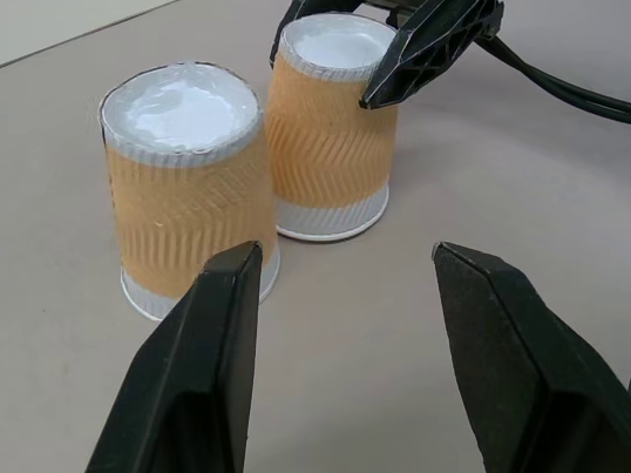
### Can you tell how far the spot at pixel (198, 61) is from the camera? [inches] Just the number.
12.7

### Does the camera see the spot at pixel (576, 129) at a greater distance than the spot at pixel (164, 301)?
yes

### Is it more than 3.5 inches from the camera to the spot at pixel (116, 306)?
yes

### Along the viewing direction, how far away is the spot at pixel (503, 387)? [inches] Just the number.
2.8

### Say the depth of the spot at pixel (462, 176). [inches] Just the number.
10.8

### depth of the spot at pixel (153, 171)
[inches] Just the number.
5.7

